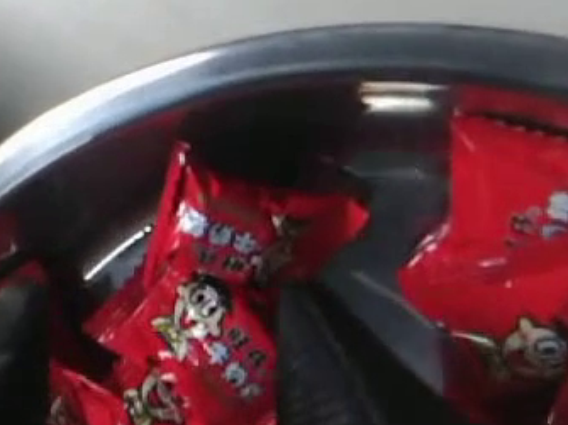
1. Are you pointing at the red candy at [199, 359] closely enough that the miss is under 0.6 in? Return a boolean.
False
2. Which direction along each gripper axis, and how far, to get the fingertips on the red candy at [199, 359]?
Right by 0.3 in, down by 1.0 in and forward by 1.1 in
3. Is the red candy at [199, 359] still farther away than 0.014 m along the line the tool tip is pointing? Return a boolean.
True
